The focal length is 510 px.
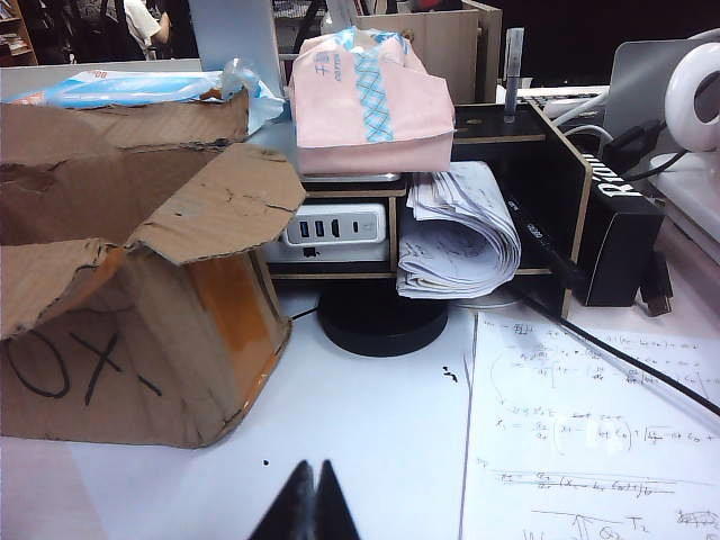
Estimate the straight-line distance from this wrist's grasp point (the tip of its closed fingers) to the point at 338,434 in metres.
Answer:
0.22

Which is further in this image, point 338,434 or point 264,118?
point 264,118

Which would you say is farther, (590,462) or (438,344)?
(438,344)

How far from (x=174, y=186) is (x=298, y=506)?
27.7 cm

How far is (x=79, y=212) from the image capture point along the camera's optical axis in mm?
343

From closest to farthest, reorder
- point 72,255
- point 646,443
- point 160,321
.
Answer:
1. point 72,255
2. point 160,321
3. point 646,443

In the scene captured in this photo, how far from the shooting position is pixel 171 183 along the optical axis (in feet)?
1.05

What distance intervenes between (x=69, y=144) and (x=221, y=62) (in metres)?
0.19

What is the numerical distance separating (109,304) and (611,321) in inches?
13.65

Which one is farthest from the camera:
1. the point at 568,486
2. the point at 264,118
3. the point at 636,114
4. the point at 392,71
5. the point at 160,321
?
the point at 636,114

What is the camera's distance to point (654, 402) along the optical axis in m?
0.32

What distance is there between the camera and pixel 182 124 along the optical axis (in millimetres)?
328

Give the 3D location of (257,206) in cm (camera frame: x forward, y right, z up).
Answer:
(25.1, -5.4, 3.0)

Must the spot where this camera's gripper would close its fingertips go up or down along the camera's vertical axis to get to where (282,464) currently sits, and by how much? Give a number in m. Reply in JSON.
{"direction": "down", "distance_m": 0.073}

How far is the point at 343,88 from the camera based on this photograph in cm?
34.3

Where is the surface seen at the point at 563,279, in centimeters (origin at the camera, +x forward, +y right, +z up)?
(35.6, 13.7, -0.8)

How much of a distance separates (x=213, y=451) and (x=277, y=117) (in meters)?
0.29

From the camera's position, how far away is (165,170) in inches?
12.50

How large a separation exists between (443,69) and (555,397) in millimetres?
367

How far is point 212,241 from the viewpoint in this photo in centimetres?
22.6

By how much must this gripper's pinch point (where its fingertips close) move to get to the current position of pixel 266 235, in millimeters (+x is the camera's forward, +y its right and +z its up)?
(140, -37, 52)

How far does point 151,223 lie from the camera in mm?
227

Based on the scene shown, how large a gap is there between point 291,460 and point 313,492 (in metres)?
0.21

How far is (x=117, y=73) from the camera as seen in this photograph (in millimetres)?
453

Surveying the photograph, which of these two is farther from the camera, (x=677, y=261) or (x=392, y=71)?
(x=677, y=261)

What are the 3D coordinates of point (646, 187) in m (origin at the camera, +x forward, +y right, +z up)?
(0.547, 0.298, 0.086)

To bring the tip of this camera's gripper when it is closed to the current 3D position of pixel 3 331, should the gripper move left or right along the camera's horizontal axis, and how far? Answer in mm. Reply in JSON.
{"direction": "left", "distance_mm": 121}
